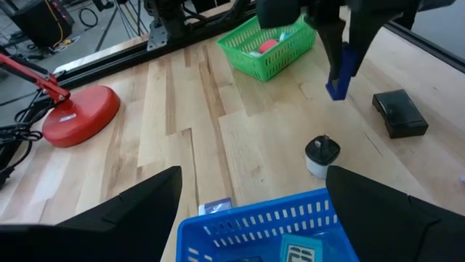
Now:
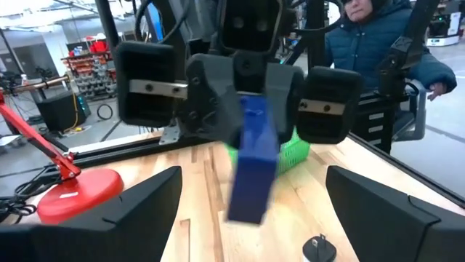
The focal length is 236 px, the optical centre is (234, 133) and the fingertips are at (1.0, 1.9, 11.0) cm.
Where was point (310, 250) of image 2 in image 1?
[313, 151]
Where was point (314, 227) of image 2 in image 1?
[319, 123]
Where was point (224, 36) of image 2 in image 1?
out of view
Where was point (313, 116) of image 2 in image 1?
out of view
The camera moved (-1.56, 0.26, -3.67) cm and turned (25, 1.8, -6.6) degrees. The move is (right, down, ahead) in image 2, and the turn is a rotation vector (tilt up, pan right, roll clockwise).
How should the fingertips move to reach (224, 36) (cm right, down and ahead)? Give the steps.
Same point in image 1: out of view, so can't triangulate
Depth by eye ≈ 18.8 cm
Right of the camera = (x - centre x) × depth / focal length = (224 - 234) × 18.8 / 236 = -0.8 cm
Down from the camera = (y - centre y) × depth / focal length = (36 - 133) × 18.8 / 236 = -7.7 cm
From the fingertips = (right, down, depth) - fingertips = (-0.8, -7.7, 18.8) - (1.0, 1.9, 11.0) = (-1.8, -9.6, 7.8) cm
Is that point where the fingertips would close? no
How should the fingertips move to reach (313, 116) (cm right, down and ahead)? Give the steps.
Same point in image 1: out of view, so can't triangulate
Depth by eye ≈ 19.1 cm
Right of the camera = (x - centre x) × depth / focal length = (313 - 234) × 19.1 / 236 = 6.4 cm
Down from the camera = (y - centre y) × depth / focal length = (116 - 133) × 19.1 / 236 = -1.4 cm
From the fingertips = (right, down, depth) - fingertips = (6.4, -1.4, 19.1) - (1.0, 1.9, 11.0) = (5.4, -3.3, 8.1) cm
Is that point where the fingertips would close? no
